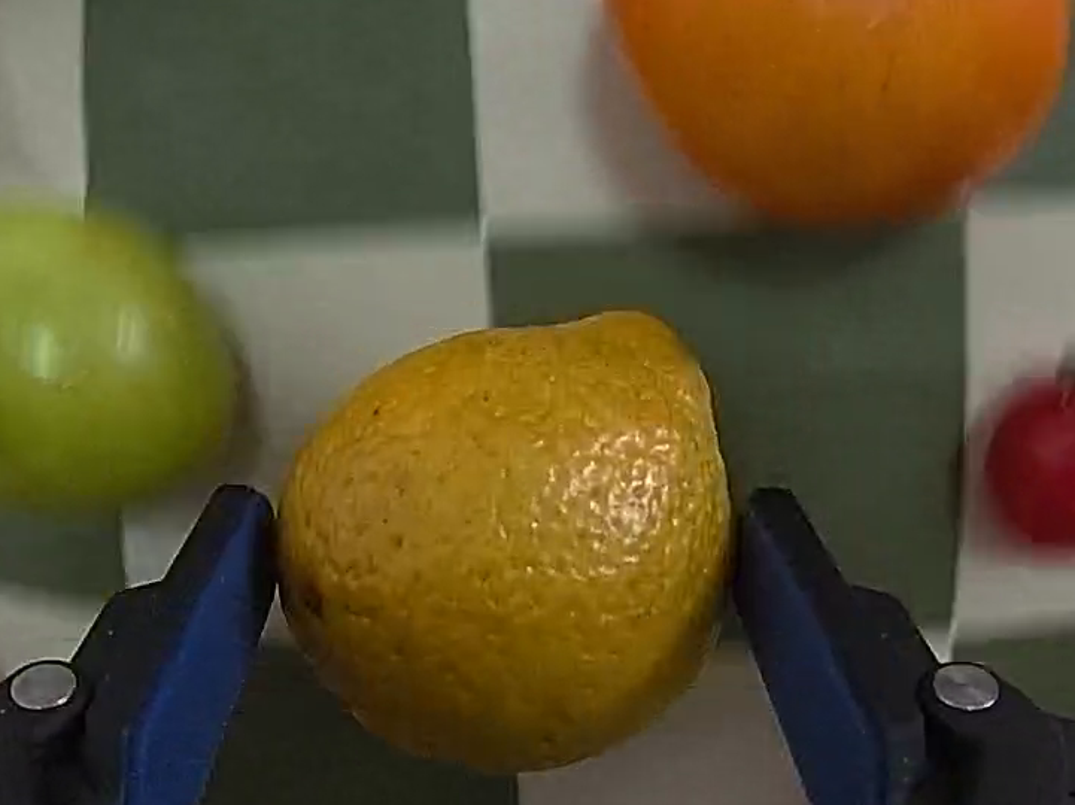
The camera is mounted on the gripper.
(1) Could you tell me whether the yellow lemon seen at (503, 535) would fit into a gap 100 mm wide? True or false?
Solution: true
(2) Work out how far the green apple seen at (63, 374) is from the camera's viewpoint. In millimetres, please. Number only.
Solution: 123
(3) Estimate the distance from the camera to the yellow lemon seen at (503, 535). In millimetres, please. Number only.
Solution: 93
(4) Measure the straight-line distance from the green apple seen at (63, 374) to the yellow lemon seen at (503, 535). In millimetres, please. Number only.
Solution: 71
